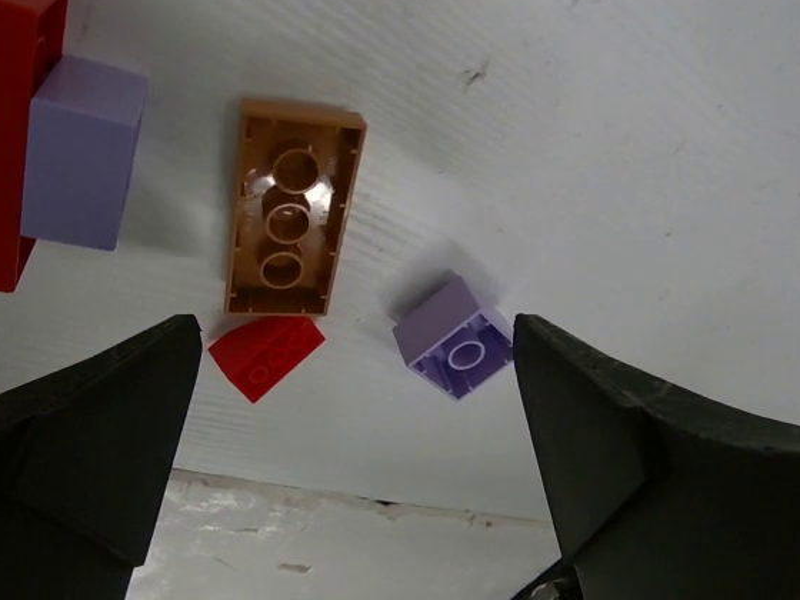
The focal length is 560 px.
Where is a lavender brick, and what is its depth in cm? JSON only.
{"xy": [86, 107], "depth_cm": 10.8}
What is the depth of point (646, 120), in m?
0.180
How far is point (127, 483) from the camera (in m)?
0.107
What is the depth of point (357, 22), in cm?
14.1
